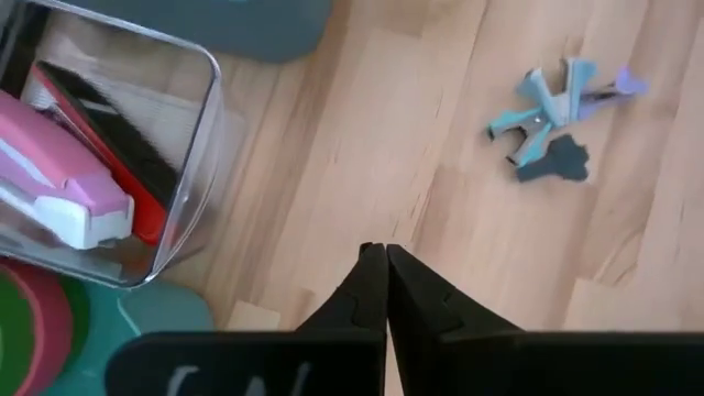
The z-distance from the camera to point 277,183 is 31.2 cm.
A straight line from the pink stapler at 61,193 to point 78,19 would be 20.7 cm long.
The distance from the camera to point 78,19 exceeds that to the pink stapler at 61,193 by 10.4 cm.
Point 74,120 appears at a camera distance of 26.9 cm.
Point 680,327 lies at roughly 29.2 cm from the camera.
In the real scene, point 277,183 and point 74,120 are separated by 16.0 cm, point to point.
